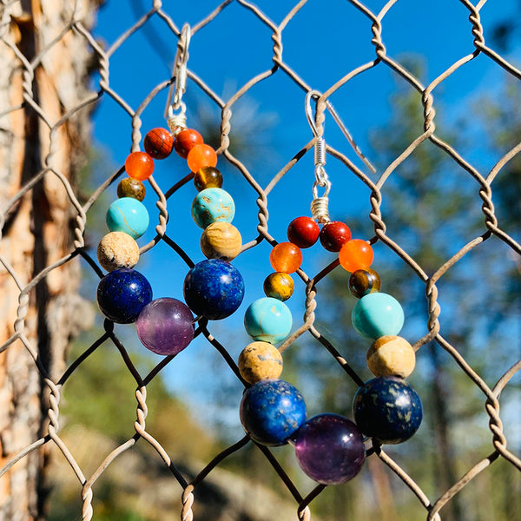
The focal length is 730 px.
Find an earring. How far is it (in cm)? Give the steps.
Location: (134, 220)
Edges: (162, 353), (186, 25)
Size in the image = sqrt((186 - 162)^2 + (353 - 25)^2) = 329 px
Real size: about 4.4 cm
Distance from the camera = focal length * real size / size in the image = 730 * 4.4 / 329 = 9.8 cm
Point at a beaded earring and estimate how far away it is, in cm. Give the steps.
Location: (371, 320)
Edges: (312, 91), (336, 480)
Size in the image = sqrt((336 - 312)^2 + (480 - 91)^2) = 390 px
Real size: about 4.7 cm
Distance from the camera = focal length * real size / size in the image = 730 * 4.7 / 390 = 8.8 cm
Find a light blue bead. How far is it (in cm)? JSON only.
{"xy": [377, 315], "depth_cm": 9.0}
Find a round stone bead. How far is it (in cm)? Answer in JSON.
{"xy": [330, 449], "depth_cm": 8.3}
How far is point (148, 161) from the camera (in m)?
0.108
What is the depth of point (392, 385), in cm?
8.5
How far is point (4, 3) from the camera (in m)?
0.122
